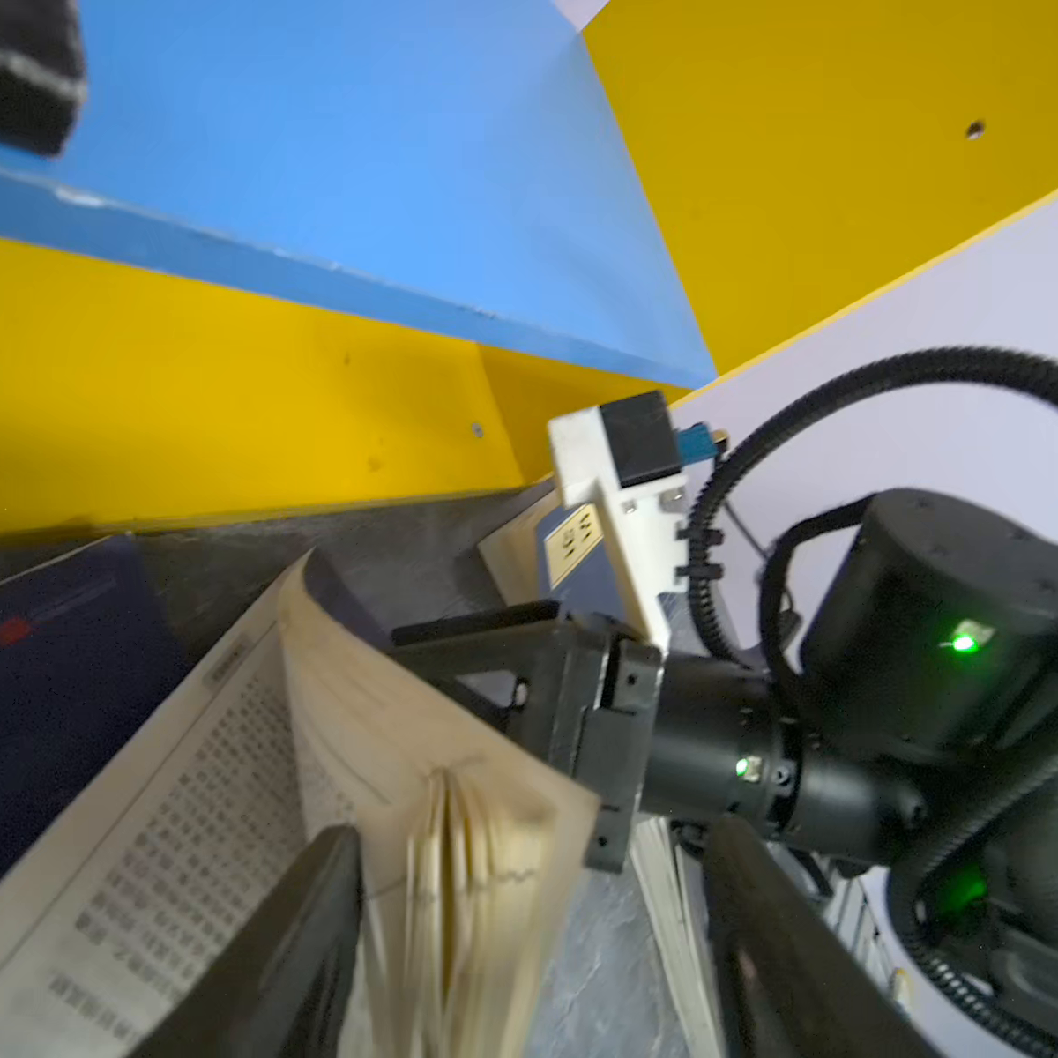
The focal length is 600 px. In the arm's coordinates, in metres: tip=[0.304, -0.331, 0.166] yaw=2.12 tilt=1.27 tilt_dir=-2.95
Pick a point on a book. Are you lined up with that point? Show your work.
Book: pixel (97, 927)
Where the gripper would land if it went straight down: (178, 922)
Error right in the image ~ -0.018 m
Error up in the image ~ -0.002 m
Image right, in the arm's axes = (cos(yaw), sin(yaw)) = (cos(2.12), sin(2.12)) = (-0.522, 0.853)
Image up, in the arm's axes = (-sin(yaw), cos(yaw)) = (-0.853, -0.522)
Move = error right * image right + error up * image up = -0.018 * (-0.522, 0.853) + (-0.002) * (-0.853, -0.522) = (0.011, -0.014) m
Goal = tip + move = (0.304, -0.331) + (0.011, -0.014) = (0.315, -0.345) m
Distance to move = sqrt(0.011**2 + (-0.014)**2) = 0.018 m
Lined up (within 0.02 m)? 0.018 < 0.02, so yes
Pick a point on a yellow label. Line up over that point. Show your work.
Yellow label: pixel (568, 545)
Where the gripper would land if it went straight down: (178, 922)
Error right in the image ~ 0.169 m
Error up in the image ~ 0.194 m
Image right, in the arm's axes = (cos(yaw), sin(yaw)) = (cos(2.12), sin(2.12)) = (-0.522, 0.853)
Image up, in the arm's axes = (-sin(yaw), cos(yaw)) = (-0.853, -0.522)
Move = error right * image right + error up * image up = 0.169 * (-0.522, 0.853) + 0.194 * (-0.853, -0.522) = (-0.254, 0.043) m
Goal = tip + move = (0.304, -0.331) + (-0.254, 0.043) = (0.050, -0.288) m
Distance to move = sqrt((-0.254)**2 + 0.043**2) = 0.258 m
Already lined up (within 0.02 m)? 0.258 >= 0.02, so no
